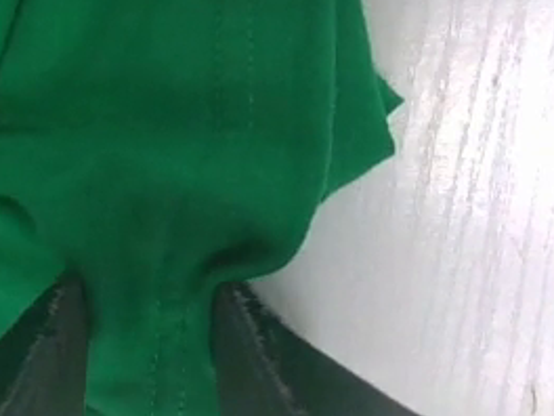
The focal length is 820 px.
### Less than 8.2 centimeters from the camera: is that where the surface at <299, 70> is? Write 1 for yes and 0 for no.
0

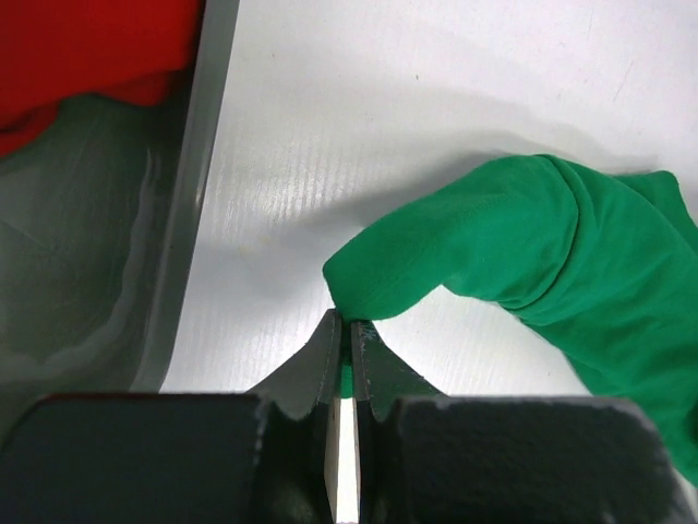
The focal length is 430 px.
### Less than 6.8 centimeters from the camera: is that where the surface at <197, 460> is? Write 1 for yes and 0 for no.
1

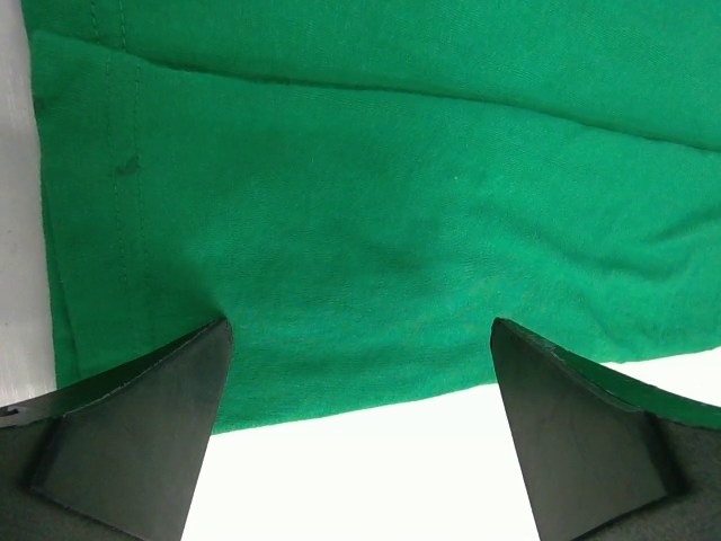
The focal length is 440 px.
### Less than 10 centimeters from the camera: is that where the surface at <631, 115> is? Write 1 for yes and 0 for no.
0

